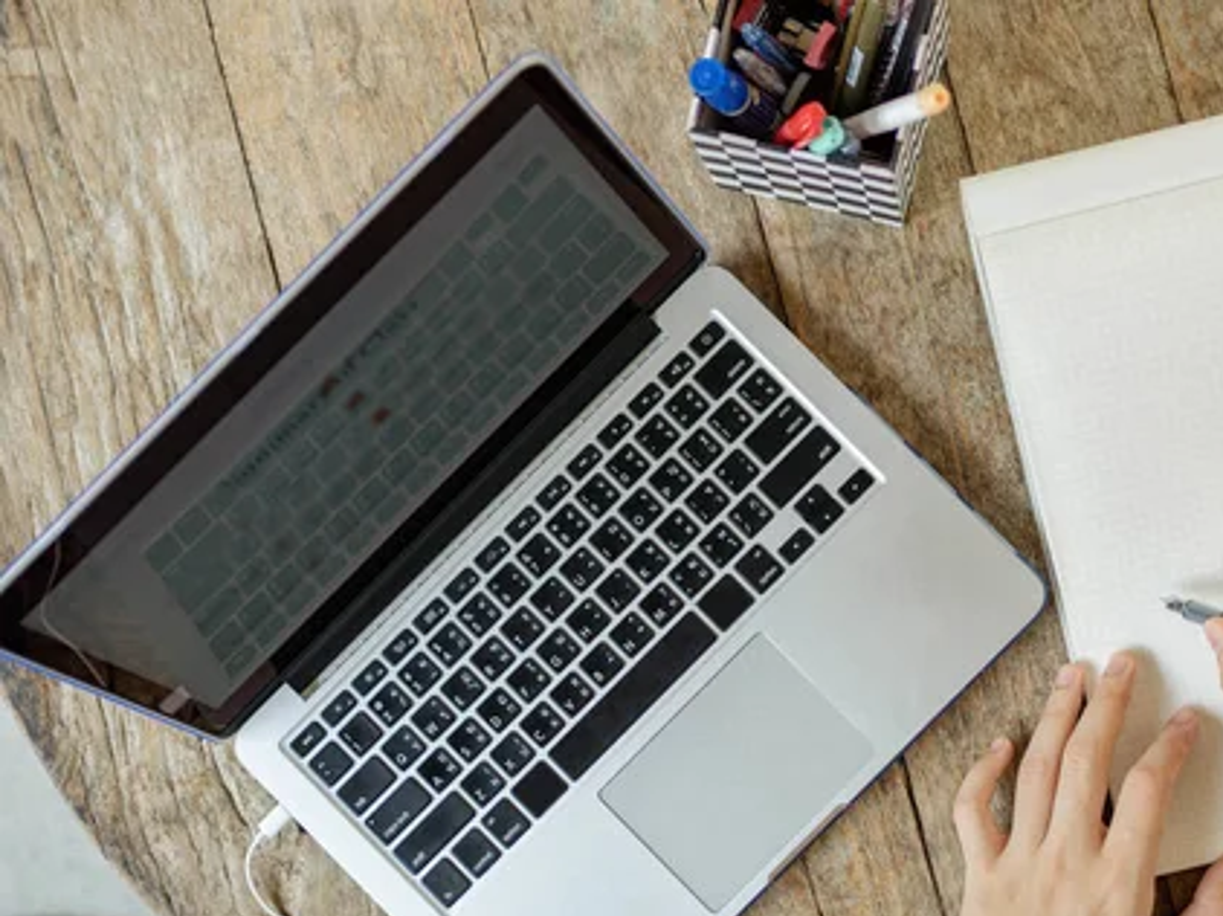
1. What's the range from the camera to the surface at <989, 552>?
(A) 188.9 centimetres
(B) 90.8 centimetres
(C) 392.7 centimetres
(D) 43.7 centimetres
B
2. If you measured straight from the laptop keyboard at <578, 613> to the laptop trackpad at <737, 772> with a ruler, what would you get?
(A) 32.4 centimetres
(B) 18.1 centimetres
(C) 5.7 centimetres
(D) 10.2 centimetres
D
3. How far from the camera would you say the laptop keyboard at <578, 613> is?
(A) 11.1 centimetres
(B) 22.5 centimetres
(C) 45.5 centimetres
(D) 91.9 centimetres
D
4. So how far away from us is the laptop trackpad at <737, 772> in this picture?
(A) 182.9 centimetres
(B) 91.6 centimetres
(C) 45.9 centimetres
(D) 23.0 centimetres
B
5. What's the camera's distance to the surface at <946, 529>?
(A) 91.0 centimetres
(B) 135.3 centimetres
A
